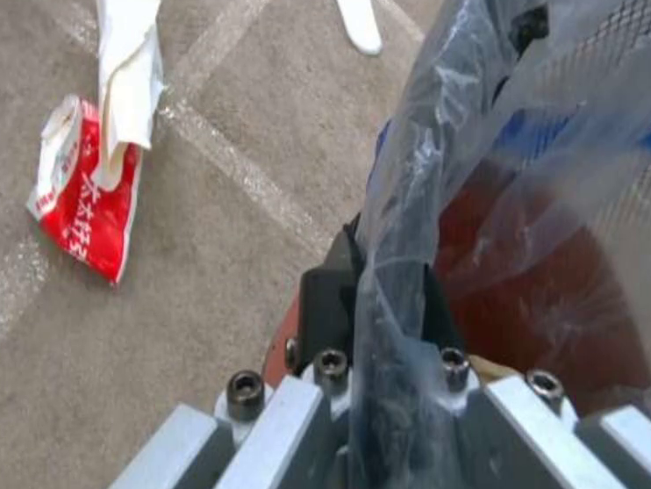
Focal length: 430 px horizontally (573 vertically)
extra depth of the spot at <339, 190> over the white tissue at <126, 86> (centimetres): 21.4
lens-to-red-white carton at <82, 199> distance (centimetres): 44.0
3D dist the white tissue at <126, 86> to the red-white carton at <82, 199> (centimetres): 10.1
